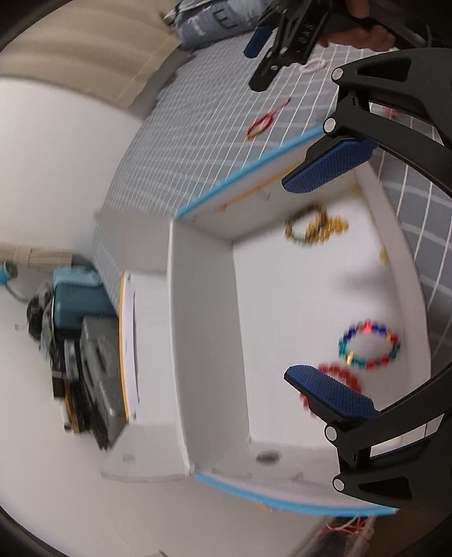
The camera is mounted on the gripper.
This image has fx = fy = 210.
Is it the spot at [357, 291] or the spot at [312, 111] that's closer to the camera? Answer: spot at [357, 291]
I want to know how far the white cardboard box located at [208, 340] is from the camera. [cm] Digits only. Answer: 26.4
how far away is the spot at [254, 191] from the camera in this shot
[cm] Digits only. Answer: 23.4
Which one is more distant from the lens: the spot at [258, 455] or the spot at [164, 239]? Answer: spot at [164, 239]
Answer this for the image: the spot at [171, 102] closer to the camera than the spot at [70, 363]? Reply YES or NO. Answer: NO
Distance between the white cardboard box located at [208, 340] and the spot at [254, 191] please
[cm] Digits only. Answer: 19.1
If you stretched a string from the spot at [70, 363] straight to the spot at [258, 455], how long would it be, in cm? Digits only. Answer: 67.6
